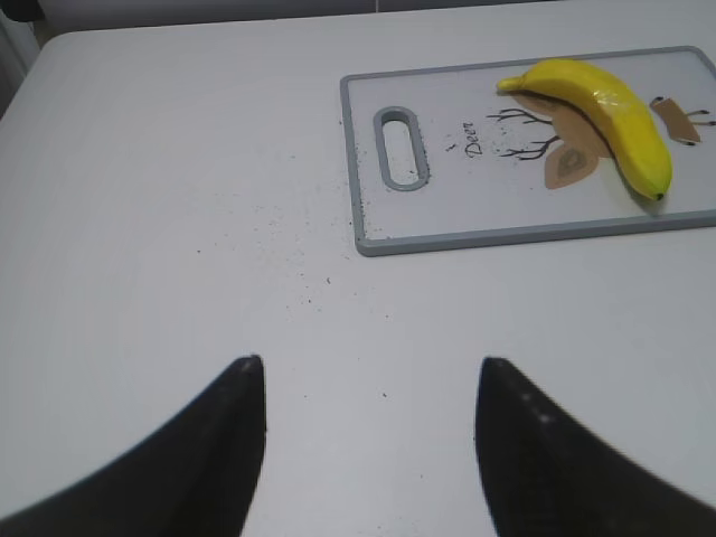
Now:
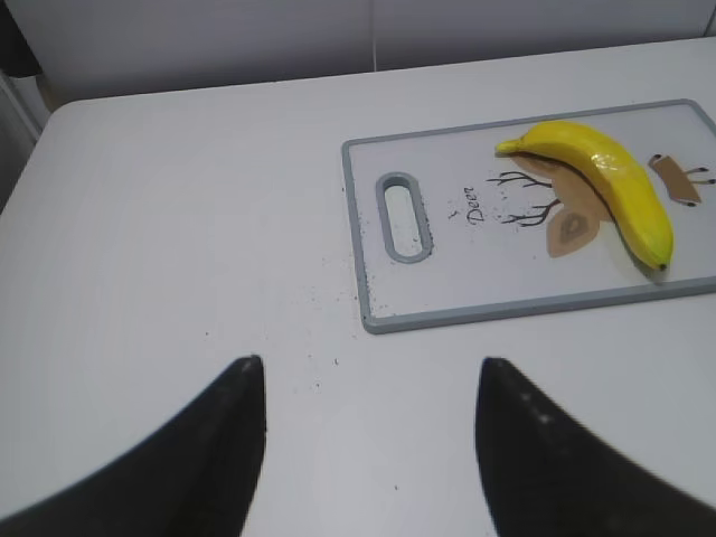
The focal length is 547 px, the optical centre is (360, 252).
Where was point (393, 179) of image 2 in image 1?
[391, 113]
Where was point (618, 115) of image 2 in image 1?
[621, 59]
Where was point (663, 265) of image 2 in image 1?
[661, 195]
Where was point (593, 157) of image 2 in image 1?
[595, 93]
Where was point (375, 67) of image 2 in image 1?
[377, 8]
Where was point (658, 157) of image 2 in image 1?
[660, 99]
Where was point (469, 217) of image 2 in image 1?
[467, 150]
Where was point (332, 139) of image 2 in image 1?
[331, 74]
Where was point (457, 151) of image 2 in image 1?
[457, 89]
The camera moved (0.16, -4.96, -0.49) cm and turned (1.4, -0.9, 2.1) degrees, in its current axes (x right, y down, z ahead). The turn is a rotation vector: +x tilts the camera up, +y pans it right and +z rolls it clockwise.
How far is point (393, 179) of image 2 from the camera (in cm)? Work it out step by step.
Same point in image 1: (391, 113)
Lens distortion: small
Without the rotation = (391, 113) rotated by (-1.4, 0.9, -2.1) degrees = (395, 126)
Shift in y = 126 - 179 = -53 px
Pixels from centre = 126 - 252 = -126 px
Depth = (focal length * move down - pixels from centre * move ahead) / shift = (547 * (-4.96) - (-126) * (-0.49)) / (-53) = (-2713.12 - 61.74) / (-53) = -2774.86 / (-53) = 52.4 cm
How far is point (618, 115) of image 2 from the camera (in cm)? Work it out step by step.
Same point in image 1: (621, 59)
Lens distortion: small
Without the rotation = (621, 59) rotated by (-1.4, 0.9, -2.1) degrees = (622, 63)
Shift in y = 63 - 115 = -52 px
Pixels from centre = 63 - 252 = -189 px
Depth = (focal length * move down - pixels from centre * move ahead) / shift = (547 * (-4.96) - (-189) * (-0.49)) / (-52) = (-2713.12 - 92.61) / (-52) = -2805.73 / (-52) = 54.0 cm
